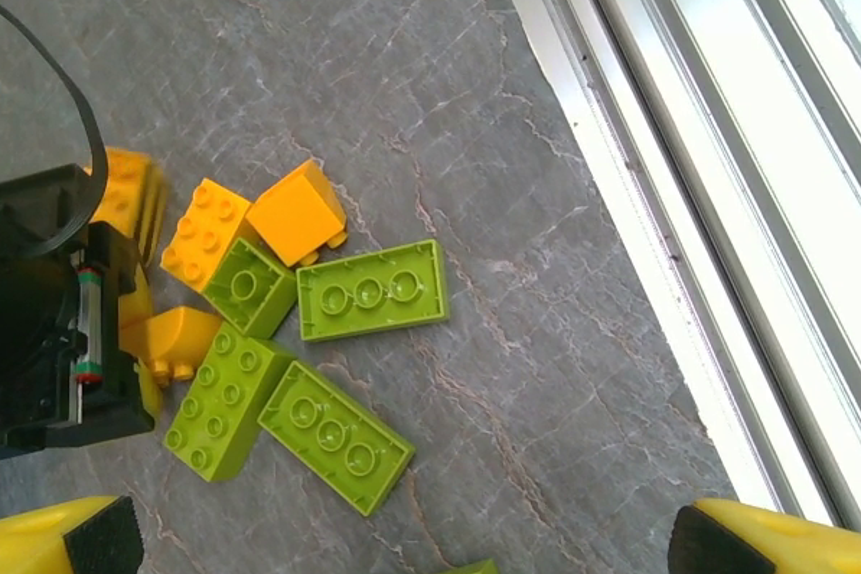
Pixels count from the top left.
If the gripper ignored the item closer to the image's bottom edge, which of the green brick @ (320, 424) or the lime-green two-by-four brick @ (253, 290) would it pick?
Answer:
the lime-green two-by-four brick
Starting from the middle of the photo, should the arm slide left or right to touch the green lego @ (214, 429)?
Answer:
left
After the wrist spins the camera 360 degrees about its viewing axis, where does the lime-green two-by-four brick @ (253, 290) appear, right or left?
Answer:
left
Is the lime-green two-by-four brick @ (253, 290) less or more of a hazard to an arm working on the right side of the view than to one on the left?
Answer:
less
